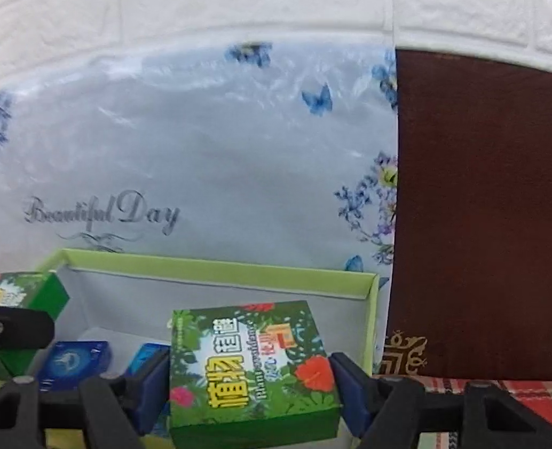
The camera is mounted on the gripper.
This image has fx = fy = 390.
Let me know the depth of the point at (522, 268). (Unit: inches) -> 9.9 inches
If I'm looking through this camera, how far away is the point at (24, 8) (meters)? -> 0.278 meters
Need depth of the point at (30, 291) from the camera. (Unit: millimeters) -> 178 millimeters
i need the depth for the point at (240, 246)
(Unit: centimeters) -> 29.3 centimeters
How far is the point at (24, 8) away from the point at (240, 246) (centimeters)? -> 30.6 centimeters
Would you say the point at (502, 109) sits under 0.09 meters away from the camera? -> No
